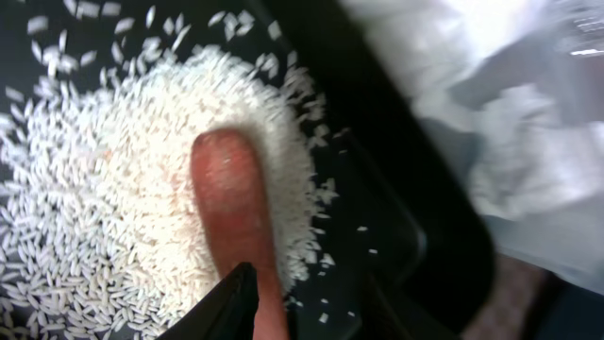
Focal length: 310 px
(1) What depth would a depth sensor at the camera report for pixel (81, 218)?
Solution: 122 mm
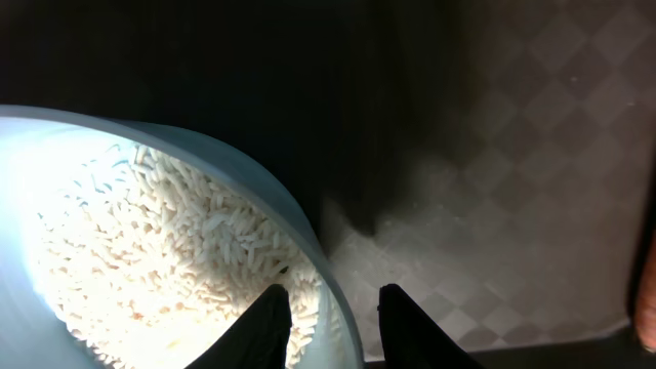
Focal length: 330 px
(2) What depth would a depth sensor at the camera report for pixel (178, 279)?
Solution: 106 mm
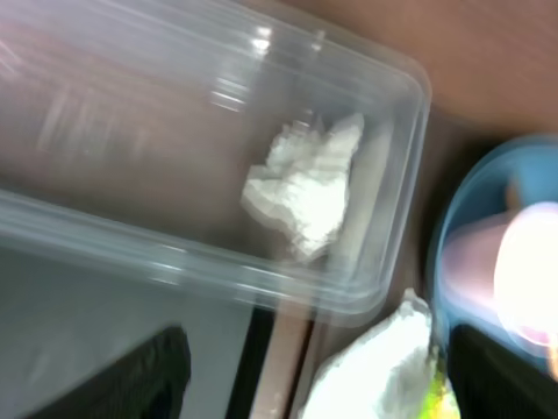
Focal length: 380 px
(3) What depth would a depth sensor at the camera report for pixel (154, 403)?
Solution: 79 mm
